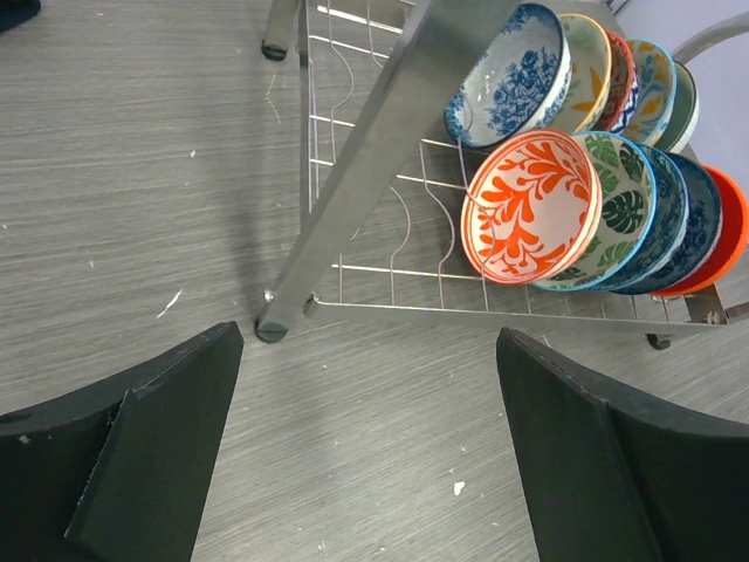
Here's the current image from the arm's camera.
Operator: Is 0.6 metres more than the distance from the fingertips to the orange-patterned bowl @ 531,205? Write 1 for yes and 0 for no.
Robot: 1
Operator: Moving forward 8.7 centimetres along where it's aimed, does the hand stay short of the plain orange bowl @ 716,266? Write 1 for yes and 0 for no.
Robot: 1
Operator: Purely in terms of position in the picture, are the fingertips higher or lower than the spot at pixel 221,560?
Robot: Higher
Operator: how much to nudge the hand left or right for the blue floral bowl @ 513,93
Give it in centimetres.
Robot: 12.6 centimetres to the right
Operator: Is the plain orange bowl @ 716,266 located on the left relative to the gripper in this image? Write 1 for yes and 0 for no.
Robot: 0
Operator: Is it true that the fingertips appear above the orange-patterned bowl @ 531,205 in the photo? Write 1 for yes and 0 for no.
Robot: 0
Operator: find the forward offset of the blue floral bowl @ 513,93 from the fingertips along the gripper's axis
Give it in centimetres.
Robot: About 31.3 centimetres
